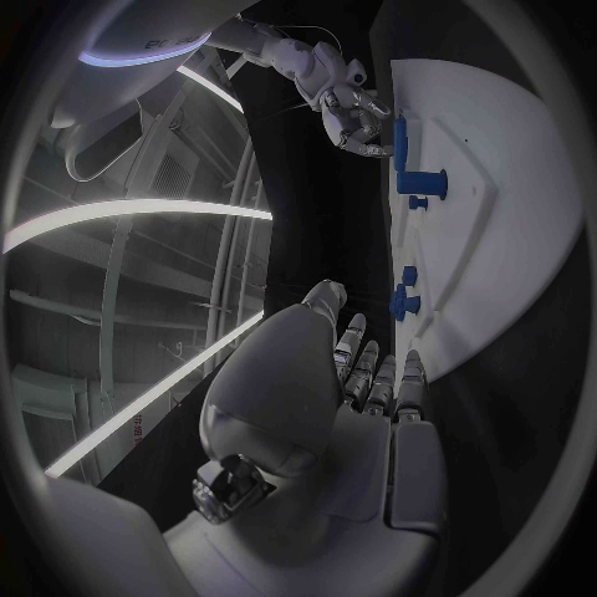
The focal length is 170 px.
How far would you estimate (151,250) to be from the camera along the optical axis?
1789mm

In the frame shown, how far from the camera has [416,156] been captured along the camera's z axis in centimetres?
14.4

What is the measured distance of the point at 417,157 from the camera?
144 millimetres

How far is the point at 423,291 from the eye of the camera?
0.146 metres

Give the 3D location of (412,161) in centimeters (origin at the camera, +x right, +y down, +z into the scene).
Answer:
(13.4, -13.2, 15.1)

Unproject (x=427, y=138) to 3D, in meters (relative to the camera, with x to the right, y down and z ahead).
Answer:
(0.129, -0.130, 0.112)

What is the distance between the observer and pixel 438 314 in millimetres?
123

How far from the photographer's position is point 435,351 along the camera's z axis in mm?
123

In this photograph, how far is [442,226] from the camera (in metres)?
0.102

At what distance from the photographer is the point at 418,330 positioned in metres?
0.157

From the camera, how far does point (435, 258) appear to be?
0.119 m

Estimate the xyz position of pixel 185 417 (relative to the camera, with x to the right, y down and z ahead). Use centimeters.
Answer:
(-65.9, 54.7, 75.3)
